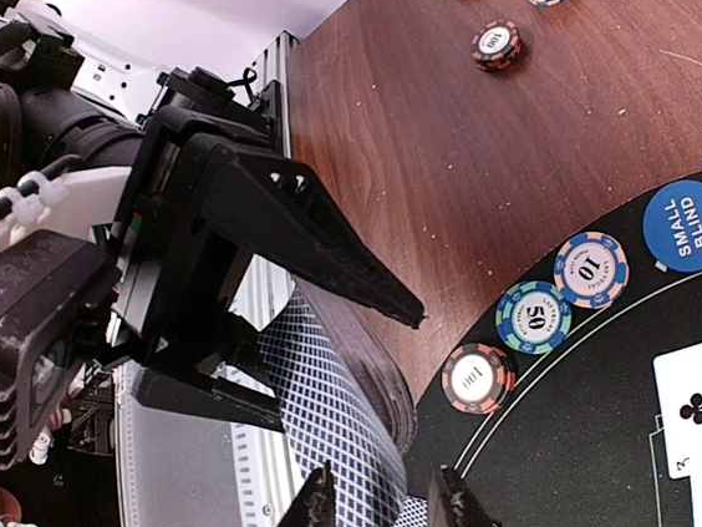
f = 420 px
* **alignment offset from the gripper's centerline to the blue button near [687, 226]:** Right by 15.5 centimetres, then up by 3.3 centimetres.
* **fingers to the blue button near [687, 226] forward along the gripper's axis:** 10.4 centimetres.
